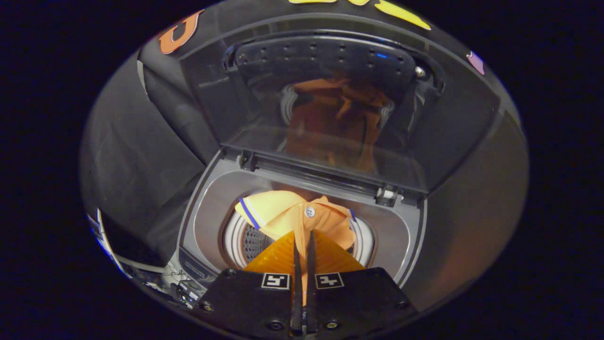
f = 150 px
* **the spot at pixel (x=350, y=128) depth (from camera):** 155mm
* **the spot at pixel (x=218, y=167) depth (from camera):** 229mm
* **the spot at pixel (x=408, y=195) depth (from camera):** 186mm
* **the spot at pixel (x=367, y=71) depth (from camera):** 93mm
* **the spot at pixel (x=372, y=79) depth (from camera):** 99mm
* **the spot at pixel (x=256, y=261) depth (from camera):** 83mm
